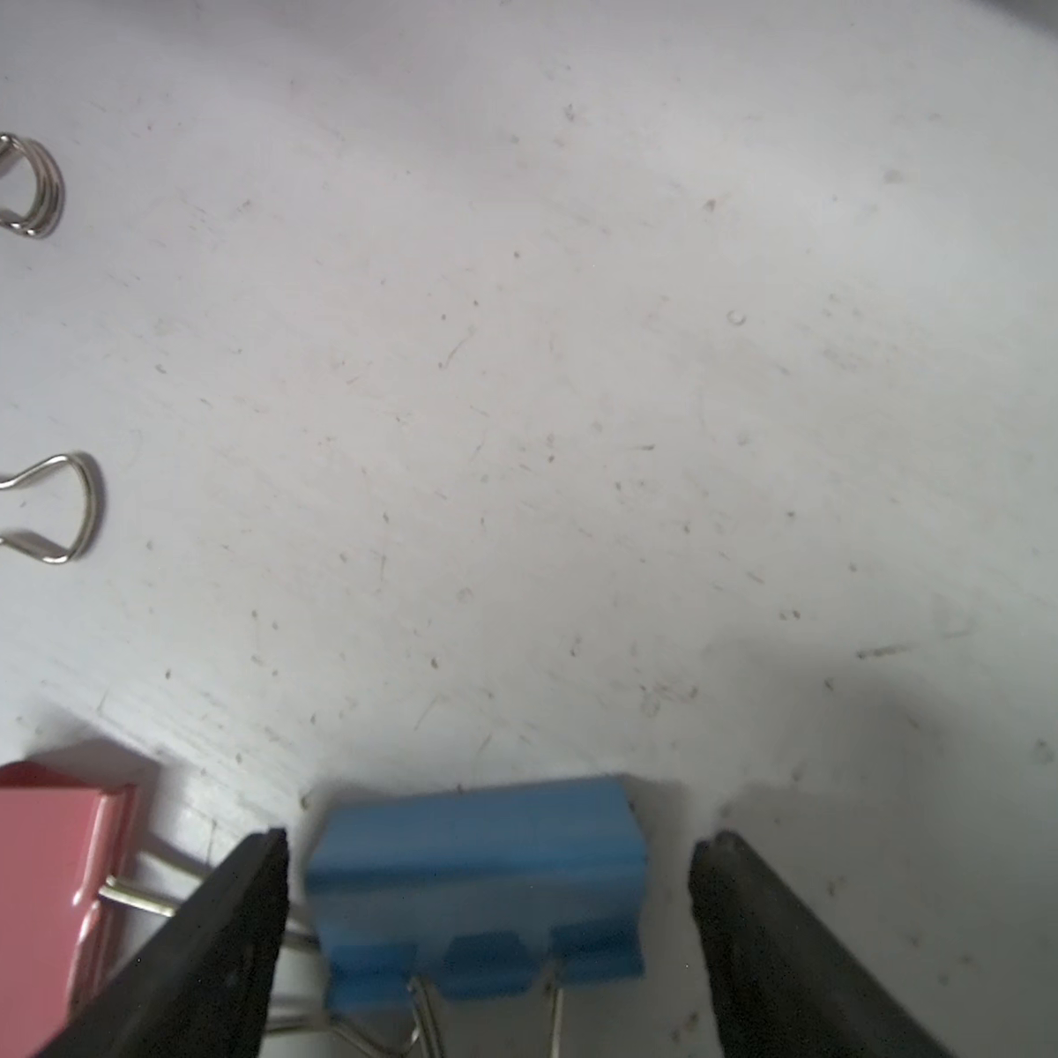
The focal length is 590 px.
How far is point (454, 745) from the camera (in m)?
0.108
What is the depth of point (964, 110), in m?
0.133
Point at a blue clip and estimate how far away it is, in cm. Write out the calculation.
Location: (462, 890)
Endpoints: (312, 914), (645, 876)
Span in the image = √((645 − 312)² + (914 − 876)²) = 335 px
True span ≈ 5.1 cm
Distance from the camera = focal length × true span ÷ span in the image = 590 × 5.1 ÷ 335 = 9.0 cm
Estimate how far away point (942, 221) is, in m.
0.128
